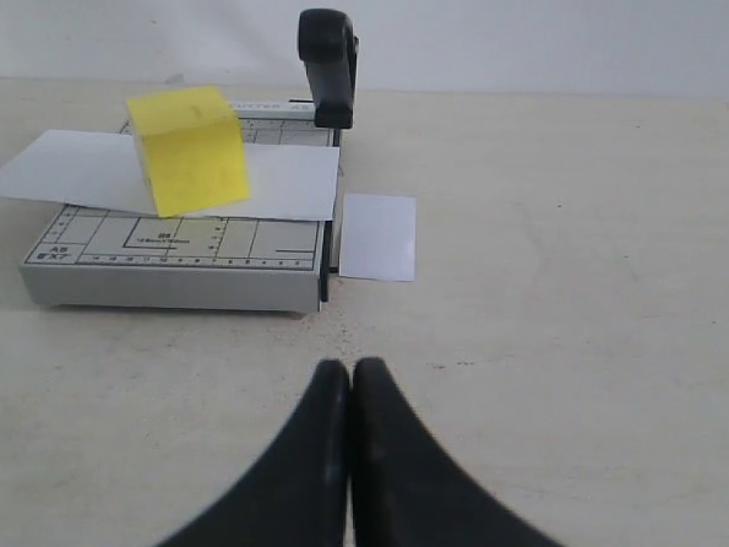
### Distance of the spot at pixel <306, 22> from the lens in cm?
35.1 cm

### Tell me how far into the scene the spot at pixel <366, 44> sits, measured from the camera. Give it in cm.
62.4 cm

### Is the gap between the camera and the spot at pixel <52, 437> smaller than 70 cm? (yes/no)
Yes

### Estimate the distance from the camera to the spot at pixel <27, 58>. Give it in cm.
65.2 cm

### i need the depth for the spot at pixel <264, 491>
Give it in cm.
7.4 cm

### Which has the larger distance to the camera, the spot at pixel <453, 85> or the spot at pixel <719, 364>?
The spot at pixel <453, 85>

